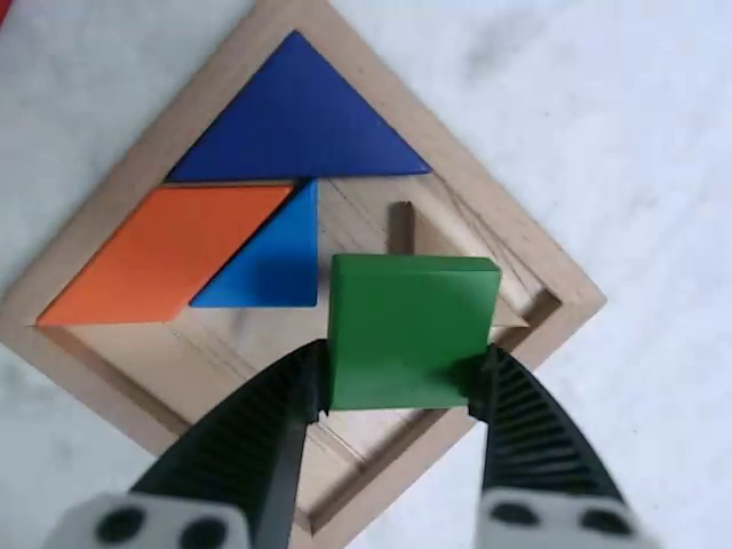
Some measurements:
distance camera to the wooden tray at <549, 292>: 15.4 centimeters
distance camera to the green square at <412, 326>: 11.8 centimeters
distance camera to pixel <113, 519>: 7.2 centimeters
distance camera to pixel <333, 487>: 16.5 centimeters
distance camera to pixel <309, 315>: 14.9 centimeters
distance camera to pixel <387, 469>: 16.2 centimeters
